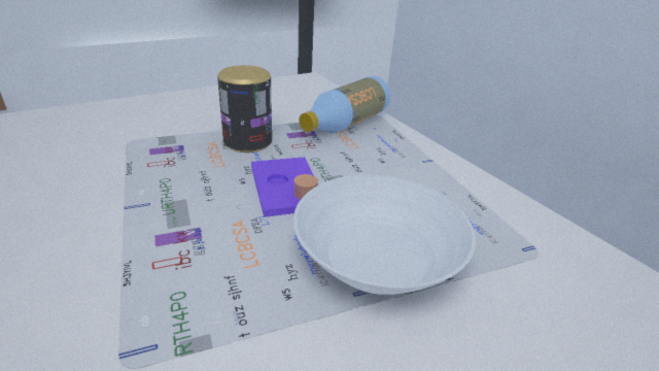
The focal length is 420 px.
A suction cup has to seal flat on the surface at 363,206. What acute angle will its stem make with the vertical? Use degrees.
50°
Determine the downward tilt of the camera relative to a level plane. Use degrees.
33°
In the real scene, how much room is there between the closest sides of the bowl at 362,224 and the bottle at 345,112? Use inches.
7.0in
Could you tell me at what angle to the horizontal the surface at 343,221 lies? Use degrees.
49°
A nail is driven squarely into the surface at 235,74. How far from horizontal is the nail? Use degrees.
89°
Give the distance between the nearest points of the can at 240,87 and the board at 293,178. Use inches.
1.6in
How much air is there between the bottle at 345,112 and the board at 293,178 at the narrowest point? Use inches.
2.4in
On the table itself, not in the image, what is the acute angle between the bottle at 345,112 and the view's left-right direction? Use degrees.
50°
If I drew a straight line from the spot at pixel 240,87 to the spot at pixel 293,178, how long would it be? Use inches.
5.7in
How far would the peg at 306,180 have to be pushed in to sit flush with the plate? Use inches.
0.8in
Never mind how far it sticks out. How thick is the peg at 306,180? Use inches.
1.1in
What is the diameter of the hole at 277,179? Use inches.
1.1in
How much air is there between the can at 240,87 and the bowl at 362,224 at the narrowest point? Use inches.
7.2in
